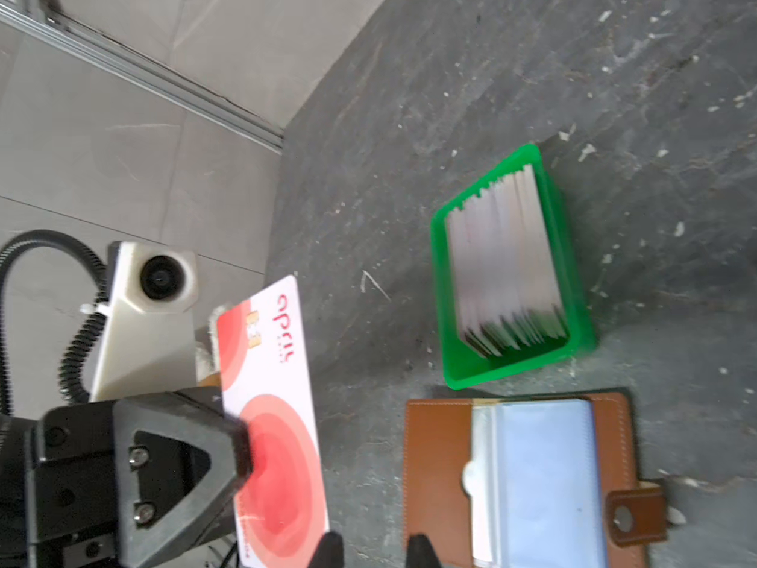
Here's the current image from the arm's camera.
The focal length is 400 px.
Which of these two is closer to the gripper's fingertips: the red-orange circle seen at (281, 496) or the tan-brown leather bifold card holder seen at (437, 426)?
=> the red-orange circle
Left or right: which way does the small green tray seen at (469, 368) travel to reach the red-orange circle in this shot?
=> left
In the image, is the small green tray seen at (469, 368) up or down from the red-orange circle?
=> up
